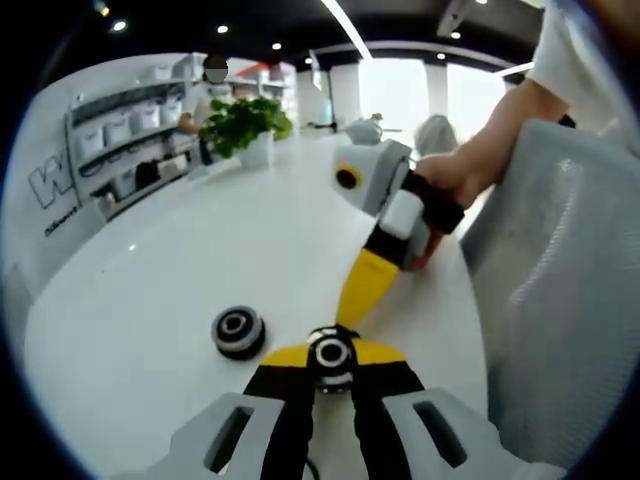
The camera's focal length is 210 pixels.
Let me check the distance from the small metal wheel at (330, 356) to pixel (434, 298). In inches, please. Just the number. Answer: 4.2
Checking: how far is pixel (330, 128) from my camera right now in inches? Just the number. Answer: 72.7
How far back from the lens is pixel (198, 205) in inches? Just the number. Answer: 17.9
